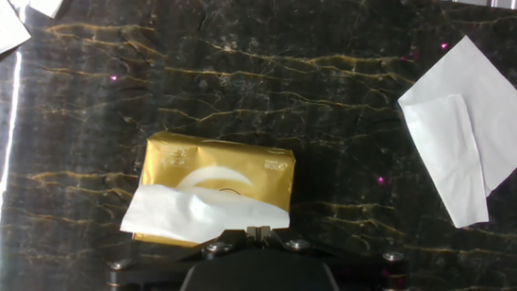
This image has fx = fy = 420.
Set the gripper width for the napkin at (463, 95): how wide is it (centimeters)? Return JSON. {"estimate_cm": 12.9}
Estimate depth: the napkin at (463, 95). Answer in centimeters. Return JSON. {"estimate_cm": 42.4}
